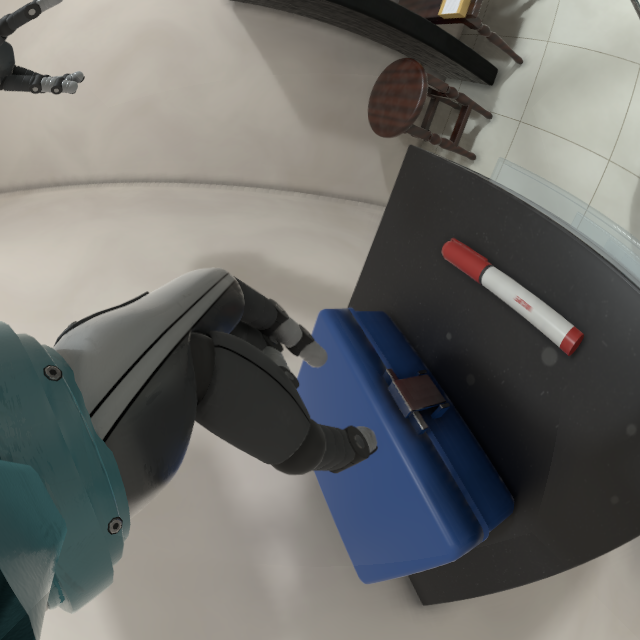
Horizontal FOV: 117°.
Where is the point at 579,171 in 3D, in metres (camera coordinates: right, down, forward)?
(0.861, -0.493, 0.706)

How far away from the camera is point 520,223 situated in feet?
0.62

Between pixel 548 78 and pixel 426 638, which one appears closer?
pixel 426 638

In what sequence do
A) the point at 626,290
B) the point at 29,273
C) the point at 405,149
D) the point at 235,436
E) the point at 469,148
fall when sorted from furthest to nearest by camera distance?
the point at 405,149 → the point at 469,148 → the point at 29,273 → the point at 626,290 → the point at 235,436

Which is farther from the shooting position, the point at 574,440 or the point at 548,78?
the point at 548,78

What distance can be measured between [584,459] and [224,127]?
4.501 feet

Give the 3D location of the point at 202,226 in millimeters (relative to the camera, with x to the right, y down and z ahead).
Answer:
(-352, -280, 867)

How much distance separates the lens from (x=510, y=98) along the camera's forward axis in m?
0.88

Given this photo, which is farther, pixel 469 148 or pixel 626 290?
pixel 469 148

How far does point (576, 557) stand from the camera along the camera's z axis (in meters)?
0.12

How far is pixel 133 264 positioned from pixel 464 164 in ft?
4.32

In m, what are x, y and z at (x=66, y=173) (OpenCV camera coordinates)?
(-1.033, -0.597, 0.885)

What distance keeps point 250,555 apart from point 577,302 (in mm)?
398

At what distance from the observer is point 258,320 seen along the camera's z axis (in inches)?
6.19

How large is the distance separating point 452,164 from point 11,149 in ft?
5.05

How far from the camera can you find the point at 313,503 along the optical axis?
0.36 m

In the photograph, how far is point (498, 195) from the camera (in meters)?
0.20

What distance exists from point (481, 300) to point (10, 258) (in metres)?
0.99

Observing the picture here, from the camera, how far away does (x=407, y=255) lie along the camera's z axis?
0.31 metres

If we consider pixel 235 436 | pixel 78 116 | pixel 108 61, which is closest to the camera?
pixel 235 436

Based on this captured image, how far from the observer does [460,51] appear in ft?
2.61

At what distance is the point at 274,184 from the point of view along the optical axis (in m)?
1.30

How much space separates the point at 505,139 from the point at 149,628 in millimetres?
1588
